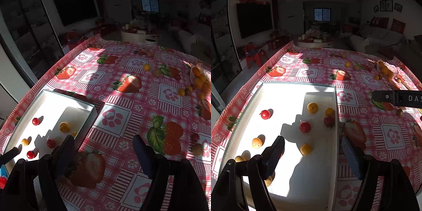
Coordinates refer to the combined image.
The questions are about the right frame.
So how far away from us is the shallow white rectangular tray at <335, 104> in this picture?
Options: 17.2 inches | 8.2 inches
8.2 inches
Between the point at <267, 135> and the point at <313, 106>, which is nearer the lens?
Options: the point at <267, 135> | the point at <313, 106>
the point at <267, 135>
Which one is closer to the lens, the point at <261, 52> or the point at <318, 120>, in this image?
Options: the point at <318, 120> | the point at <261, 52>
the point at <318, 120>
